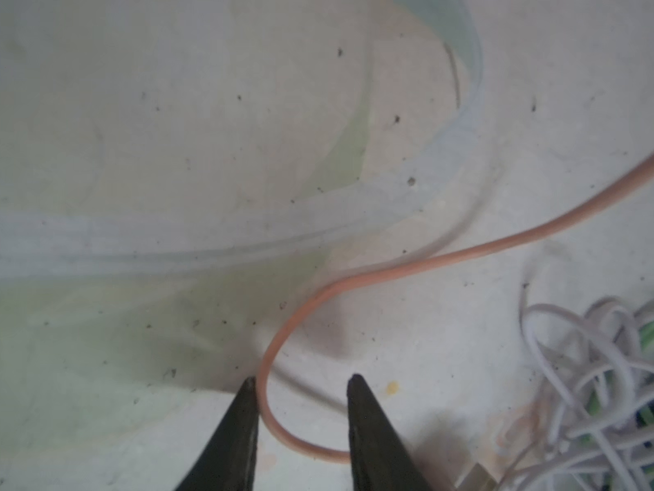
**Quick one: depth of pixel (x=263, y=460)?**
About 110 mm

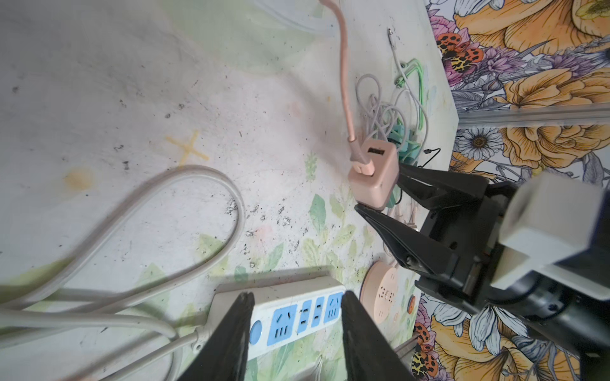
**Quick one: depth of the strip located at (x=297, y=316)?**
About 236 mm

